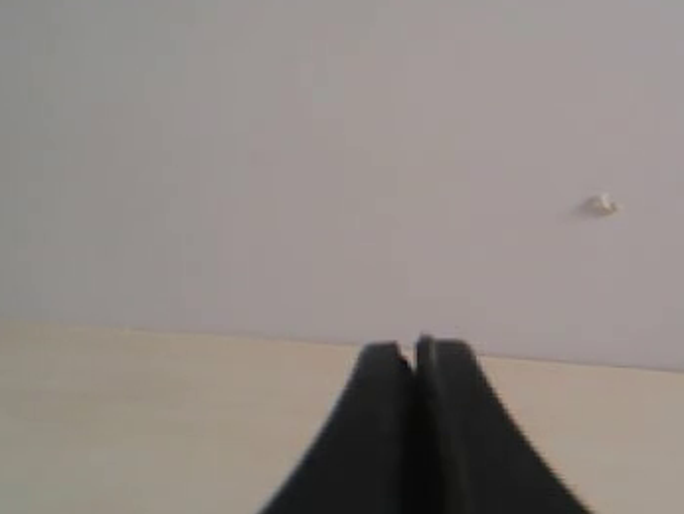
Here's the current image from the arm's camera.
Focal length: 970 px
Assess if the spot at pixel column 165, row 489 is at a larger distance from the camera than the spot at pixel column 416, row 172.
No
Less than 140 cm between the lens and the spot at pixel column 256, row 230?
Yes
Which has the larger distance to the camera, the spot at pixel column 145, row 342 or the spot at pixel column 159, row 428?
The spot at pixel column 145, row 342
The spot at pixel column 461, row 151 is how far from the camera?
65.8 cm
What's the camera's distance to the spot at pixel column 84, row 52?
65.6 cm
